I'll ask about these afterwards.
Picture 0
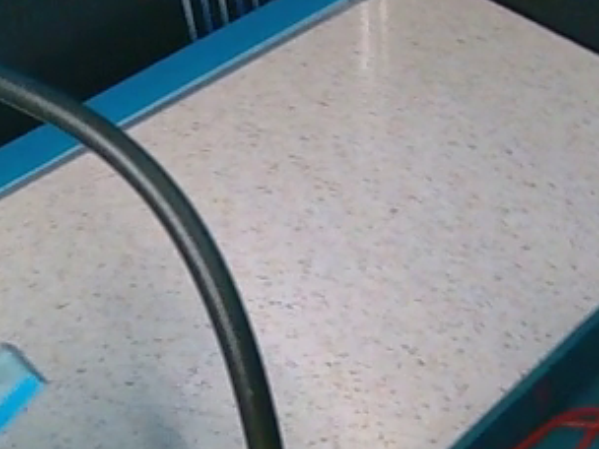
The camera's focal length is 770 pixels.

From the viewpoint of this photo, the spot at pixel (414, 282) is 51.2cm away.
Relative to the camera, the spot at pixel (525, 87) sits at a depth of 64.1cm.
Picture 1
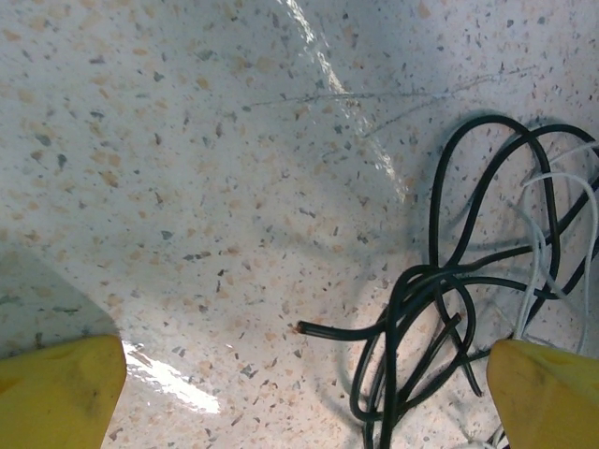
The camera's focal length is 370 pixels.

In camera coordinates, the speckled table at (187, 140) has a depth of 9.0cm.
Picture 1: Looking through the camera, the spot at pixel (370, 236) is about 12.5cm away.
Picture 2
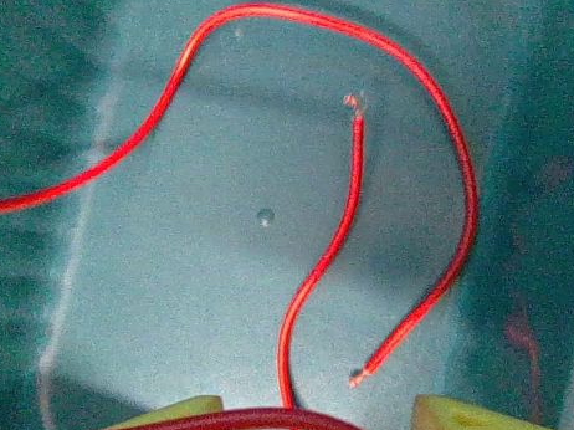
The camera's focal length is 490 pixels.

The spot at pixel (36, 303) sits 16.7cm from the camera.
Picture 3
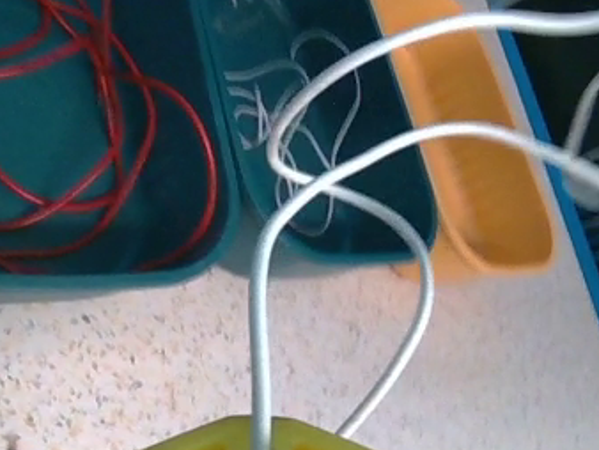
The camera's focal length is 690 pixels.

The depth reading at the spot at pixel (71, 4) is 36.1cm.
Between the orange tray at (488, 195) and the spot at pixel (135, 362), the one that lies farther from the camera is the orange tray at (488, 195).
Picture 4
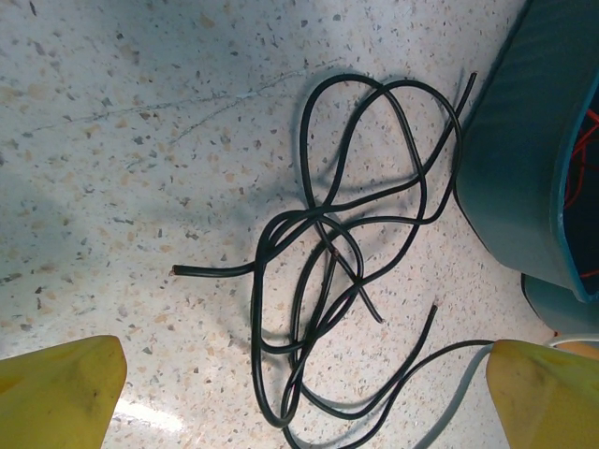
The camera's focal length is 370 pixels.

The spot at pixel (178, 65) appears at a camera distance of 12.0cm.
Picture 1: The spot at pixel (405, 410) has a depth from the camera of 15.3cm.
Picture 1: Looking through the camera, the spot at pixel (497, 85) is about 13.6cm away.
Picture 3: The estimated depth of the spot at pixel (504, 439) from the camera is 51.6cm.
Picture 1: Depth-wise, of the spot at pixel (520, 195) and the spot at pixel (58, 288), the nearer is the spot at pixel (58, 288).
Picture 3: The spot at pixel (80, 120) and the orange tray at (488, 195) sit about 35.9cm from each other.
